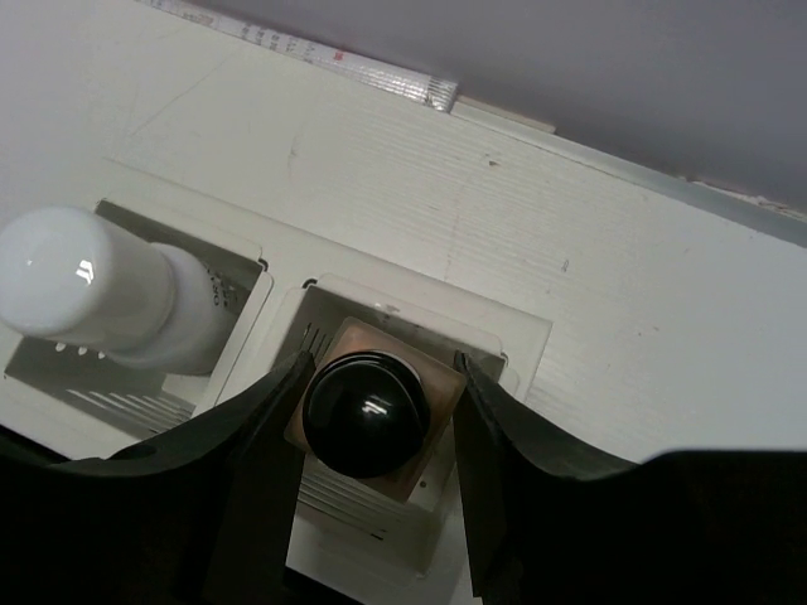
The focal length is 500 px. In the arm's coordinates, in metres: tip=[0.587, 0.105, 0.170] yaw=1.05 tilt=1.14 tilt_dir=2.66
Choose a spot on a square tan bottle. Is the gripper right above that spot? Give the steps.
Square tan bottle: at (372, 410)
Where the gripper would land: (383, 364)
Gap right in the image ≈ 0.003 m
Gap up in the image ≈ -0.015 m
Image right, in the arm's axes = (cos(yaw), sin(yaw)) = (cos(1.05), sin(1.05)) = (0.498, 0.867)
Image up, in the arm's axes = (-sin(yaw), cos(yaw)) = (-0.867, 0.498)
Move = gap right · image right + gap up · image up = 0.003 · (0.498, 0.867) + (-0.015) · (-0.867, 0.498) = (0.014, -0.005) m
Goal = tip + move = (0.587, 0.105) + (0.014, -0.005) = (0.601, 0.100) m
Length of the move = √(0.014² + (-0.005)²) = 0.015 m
Lined up (within 0.02 m)? 0.015 < 0.02, so yes
